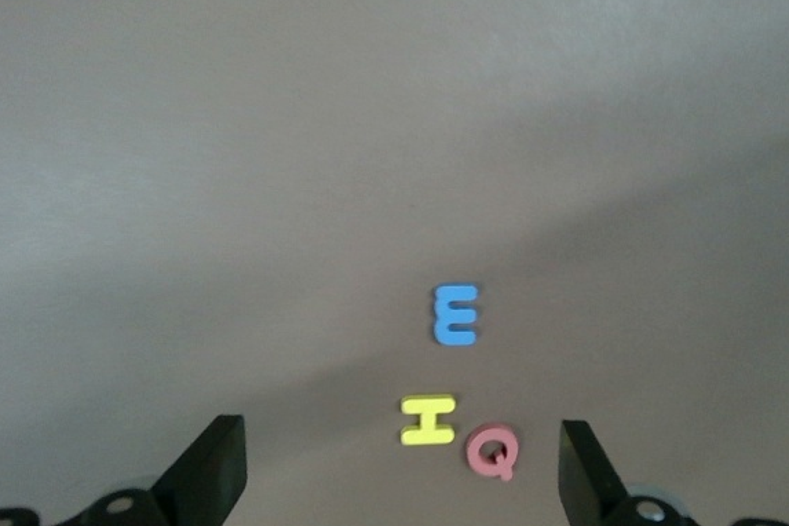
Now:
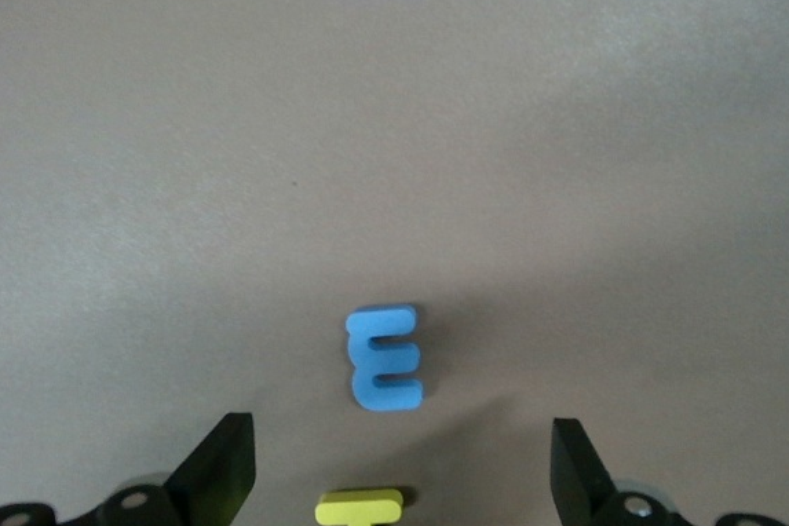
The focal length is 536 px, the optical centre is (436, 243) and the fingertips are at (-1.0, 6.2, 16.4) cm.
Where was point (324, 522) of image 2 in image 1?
[406, 411]
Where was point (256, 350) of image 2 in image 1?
[374, 307]
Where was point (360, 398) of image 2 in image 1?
[438, 338]
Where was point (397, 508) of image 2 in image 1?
[452, 404]
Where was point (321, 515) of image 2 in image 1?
[405, 408]
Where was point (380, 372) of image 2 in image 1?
[452, 322]
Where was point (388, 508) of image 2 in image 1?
[447, 404]
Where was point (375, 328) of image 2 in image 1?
[453, 295]
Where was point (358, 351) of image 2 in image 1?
[441, 309]
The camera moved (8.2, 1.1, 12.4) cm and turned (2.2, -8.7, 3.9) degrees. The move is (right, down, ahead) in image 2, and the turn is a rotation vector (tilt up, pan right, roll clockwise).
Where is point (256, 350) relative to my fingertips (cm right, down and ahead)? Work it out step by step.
In image 1: (374, 307)
Lens distortion: small
Without the rotation = (374, 307) rotated by (-2.2, 8.7, -3.9) degrees = (461, 329)
Shift in x = 461 − 256 = 205 px
Pixels from centre = 461 − 436 = 25 px
Depth = (focal length × move right − pixels from centre × move ahead) / shift = (536 × 8.2 − 25 × 12.4) / 205 = (4395.2 − 310) / 205 = 4085.2 / 205 = 19.9 cm
Right of the camera = (x − centre x) × depth / focal length = (256 − 436) × 19.9 / 536 = -6.7 cm
Down from the camera = (y − centre y) × depth / focal length = (350 − 243) × 19.9 / 536 = 4.0 cm
From the fingertips = (right, down, depth) − fingertips = (-6.7, 4.0, 19.9) − (-1.0, 6.2, 16.4) = (-5.7, -2.2, 3.5) cm
Would closing now pinch that exact spot? no
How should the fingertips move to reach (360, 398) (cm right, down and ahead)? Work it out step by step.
In image 1: (438, 338)
Lens distortion: small
Without the rotation = (438, 338) rotated by (-2.2, 8.7, -3.9) degrees = (528, 358)
Shift in x = 528 − 360 = 168 px
Pixels from centre = 528 − 436 = 92 px
Depth = (focal length × move right − pixels from centre × move ahead) / shift = (536 × 8.2 − 92 × 12.4) / 168 = (4395.2 − 1140.8) / 168 = 3254.4 / 168 = 19.4 cm
Right of the camera = (x − centre x) × depth / focal length = (360 − 436) × 19.4 / 536 = -2.8 cm
Down from the camera = (y − centre y) × depth / focal length = (398 − 243) × 19.4 / 536 = 5.6 cm
From the fingertips = (right, down, depth) − fingertips = (-2.8, 5.6, 19.4) − (-1.0, 6.2, 16.4) = (-1.8, -0.6, 3.0) cm
Would closing now pinch that exact spot? no
